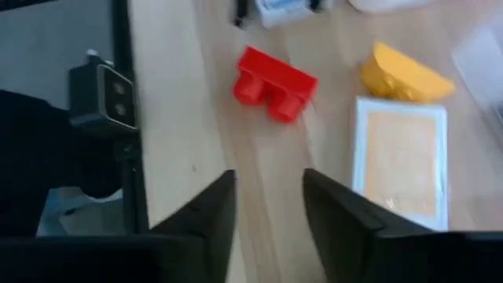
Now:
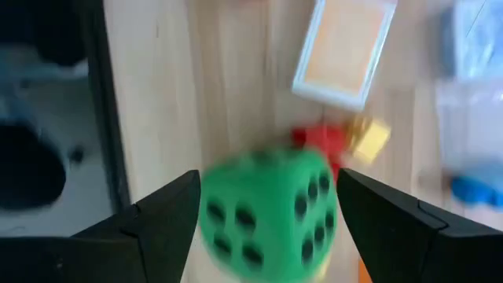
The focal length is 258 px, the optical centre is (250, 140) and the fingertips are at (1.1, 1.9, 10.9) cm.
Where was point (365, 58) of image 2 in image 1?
[431, 178]
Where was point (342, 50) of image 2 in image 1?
[401, 171]
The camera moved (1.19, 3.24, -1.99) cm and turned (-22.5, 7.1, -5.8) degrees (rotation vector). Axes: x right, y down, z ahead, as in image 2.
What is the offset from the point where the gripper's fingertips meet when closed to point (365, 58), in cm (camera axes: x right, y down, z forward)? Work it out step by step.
In image 1: (431, 178)
Lens distortion: small
Corrected for the turn = (431, 178) rotated by (22.5, -7.1, 5.8) degrees = (388, 92)
Parallax in y = 92 - 58 = 34 px
Pixels from centre = 92 - 140 = -48 px
Depth = (focal length · move down - pixels from centre · move ahead) / parallax = (258 · 3.24 - (-48) · (-1.99)) / 34 = (835.92 - 95.52) / 34 = 740.4 / 34 = 21.8 cm
Right of the camera = (x - centre x) · depth / focal length = (365 - 250) · 21.8 / 258 = 9.7 cm
Down from the camera = (y - centre y) · depth / focal length = (58 - 140) · 21.8 / 258 = -6.9 cm
From the fingertips = (right, down, depth) - fingertips = (9.7, -6.9, 21.8) - (1.1, 1.9, 10.9) = (8.6, -8.8, 10.9) cm
If I closed now, would that point be between the fingertips? no
